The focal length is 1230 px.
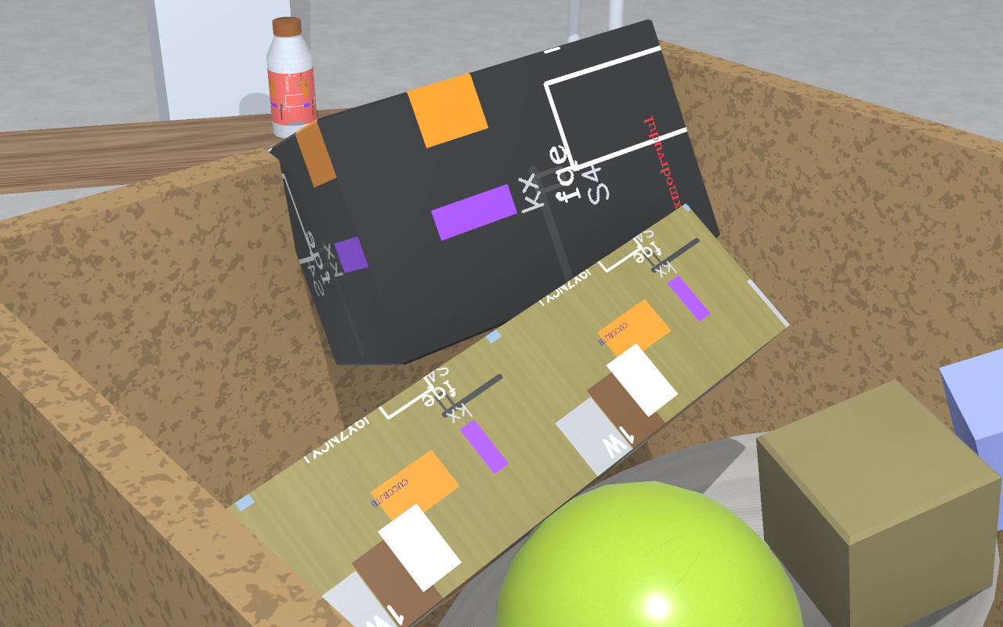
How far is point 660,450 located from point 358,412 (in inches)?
6.64

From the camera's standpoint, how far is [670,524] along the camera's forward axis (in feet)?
0.985

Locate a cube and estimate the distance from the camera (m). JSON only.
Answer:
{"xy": [878, 509], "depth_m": 0.299}

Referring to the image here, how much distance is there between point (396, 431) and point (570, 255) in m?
0.090

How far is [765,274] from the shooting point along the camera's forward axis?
1.568 ft

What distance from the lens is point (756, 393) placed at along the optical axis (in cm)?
50.2

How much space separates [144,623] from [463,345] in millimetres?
234

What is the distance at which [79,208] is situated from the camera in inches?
13.85

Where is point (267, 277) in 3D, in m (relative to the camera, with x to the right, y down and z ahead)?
(-0.075, -0.012, 0.398)

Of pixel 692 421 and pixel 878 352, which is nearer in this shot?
pixel 878 352

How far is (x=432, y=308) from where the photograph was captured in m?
0.356

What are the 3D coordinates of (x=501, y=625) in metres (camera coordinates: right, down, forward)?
(0.000, 0.079, 0.312)

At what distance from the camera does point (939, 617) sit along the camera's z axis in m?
0.335

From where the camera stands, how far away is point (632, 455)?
576mm

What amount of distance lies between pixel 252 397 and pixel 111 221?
3.36 inches

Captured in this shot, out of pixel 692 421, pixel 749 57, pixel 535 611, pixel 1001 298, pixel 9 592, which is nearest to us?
pixel 535 611

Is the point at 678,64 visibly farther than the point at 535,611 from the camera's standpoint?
Yes

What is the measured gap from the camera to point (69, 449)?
0.253m
